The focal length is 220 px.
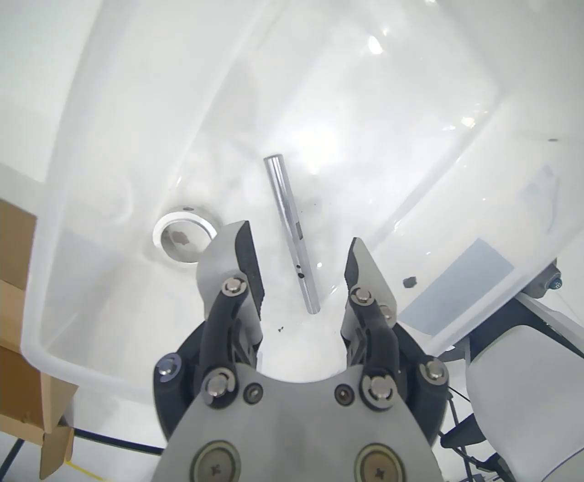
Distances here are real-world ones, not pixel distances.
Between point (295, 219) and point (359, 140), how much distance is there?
0.08 metres

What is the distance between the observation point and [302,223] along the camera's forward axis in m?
0.18

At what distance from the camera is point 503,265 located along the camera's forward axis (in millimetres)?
227

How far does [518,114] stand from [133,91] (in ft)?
0.91

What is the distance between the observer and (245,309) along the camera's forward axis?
89 millimetres

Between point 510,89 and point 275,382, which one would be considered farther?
point 510,89

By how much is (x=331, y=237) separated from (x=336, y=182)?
0.158ft

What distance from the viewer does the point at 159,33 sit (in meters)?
0.12

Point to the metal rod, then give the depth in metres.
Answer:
[293, 232], 0.184 metres

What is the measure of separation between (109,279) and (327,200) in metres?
0.21

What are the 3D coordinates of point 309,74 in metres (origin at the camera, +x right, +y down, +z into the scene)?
(0.012, -0.106, 0.135)

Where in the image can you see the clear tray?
[42, 292]

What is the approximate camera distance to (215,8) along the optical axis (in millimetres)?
113

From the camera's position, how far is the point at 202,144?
5.86 inches

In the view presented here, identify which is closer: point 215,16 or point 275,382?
point 275,382

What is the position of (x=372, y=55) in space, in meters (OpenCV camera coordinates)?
(0.052, -0.118, 0.132)

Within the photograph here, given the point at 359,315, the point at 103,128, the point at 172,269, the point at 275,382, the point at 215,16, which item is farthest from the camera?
the point at 172,269

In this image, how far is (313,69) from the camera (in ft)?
0.44

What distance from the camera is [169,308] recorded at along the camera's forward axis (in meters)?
0.22

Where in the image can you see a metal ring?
(184, 234)
